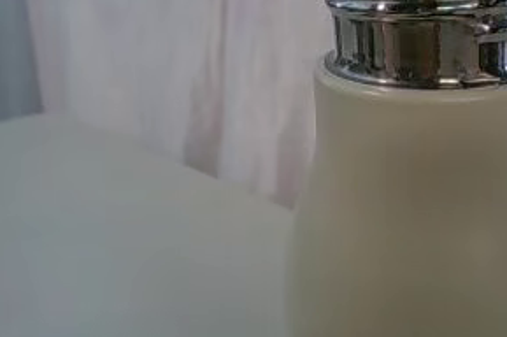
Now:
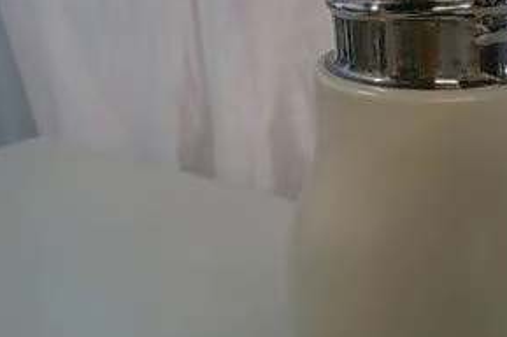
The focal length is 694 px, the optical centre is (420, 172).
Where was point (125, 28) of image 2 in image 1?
[149, 21]
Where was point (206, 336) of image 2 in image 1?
[215, 336]
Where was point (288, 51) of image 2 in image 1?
[309, 69]
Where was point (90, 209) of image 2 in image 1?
[101, 195]
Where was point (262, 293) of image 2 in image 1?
[267, 301]
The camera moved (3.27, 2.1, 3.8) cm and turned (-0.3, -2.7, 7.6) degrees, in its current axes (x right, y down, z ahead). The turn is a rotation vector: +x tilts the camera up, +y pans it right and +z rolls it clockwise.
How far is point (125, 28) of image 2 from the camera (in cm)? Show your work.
Match in image 1: (149, 21)
Lens distortion: small
Without the rotation = (149, 21) rotated by (0.3, 2.7, -7.6) degrees = (168, 54)
Disparity in x = 168 - 125 = 43 px
Pixels from centre = 168 - 420 = -252 px
Depth = (focal length × move right - pixels from centre × move ahead) / disparity = (694 × 3.27 - (-252) × 3.8) / 43 = (2269.38 - (-957.6)) / 43 = 3226.98 / 43 = 75.0 cm
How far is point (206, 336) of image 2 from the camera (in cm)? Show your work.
Match in image 1: (215, 336)
Lens distortion: small
Without the rotation = (215, 336) rotated by (0.3, 2.7, -7.6) degrees = (273, 353)
Disparity in x = 273 - 206 = 67 px
Pixels from centre = 273 - 420 = -147 px
Depth = (focal length × move right - pixels from centre × move ahead) / disparity = (694 × 3.27 - (-147) × 3.8) / 67 = (2269.38 - (-558.6)) / 67 = 2827.98 / 67 = 42.2 cm
